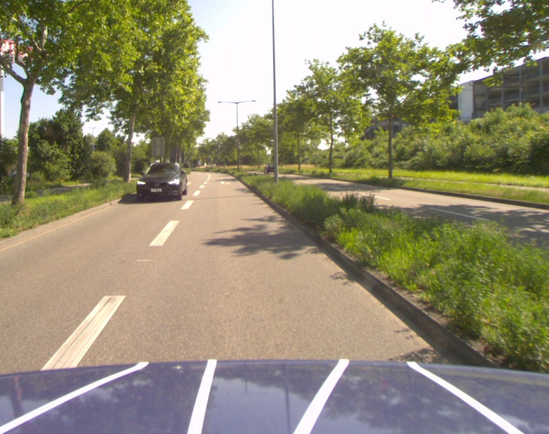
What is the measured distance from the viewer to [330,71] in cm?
3925

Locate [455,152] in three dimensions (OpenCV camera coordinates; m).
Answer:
(17.30, -6.58, 41.42)

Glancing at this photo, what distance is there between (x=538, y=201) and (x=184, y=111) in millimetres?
18640

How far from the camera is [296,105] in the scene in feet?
137

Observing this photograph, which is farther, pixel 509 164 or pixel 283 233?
pixel 509 164

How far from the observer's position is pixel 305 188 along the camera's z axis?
14355mm

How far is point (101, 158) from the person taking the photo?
41.5 m

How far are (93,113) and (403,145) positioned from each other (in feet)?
135

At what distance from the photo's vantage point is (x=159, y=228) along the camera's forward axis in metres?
10.1

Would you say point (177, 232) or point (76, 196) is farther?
point (76, 196)

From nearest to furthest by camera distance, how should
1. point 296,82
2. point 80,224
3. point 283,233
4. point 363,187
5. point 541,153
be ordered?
point 283,233 → point 80,224 → point 363,187 → point 541,153 → point 296,82

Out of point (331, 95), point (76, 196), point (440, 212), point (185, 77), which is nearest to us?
point (440, 212)

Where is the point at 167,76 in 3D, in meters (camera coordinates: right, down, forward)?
(-6.72, -8.68, 22.53)

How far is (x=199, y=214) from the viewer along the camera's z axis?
12624mm

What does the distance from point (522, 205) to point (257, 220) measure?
902cm

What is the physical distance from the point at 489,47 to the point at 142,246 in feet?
40.8

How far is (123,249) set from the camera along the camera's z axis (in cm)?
759

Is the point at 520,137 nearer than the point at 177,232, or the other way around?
the point at 177,232

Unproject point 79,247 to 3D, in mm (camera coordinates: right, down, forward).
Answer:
(-4074, 652, 7679)

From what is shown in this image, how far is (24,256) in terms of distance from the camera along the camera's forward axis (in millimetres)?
6906

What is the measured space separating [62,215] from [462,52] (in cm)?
1529

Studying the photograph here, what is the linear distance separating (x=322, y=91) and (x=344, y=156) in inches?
1320

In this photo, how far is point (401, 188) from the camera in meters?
22.5
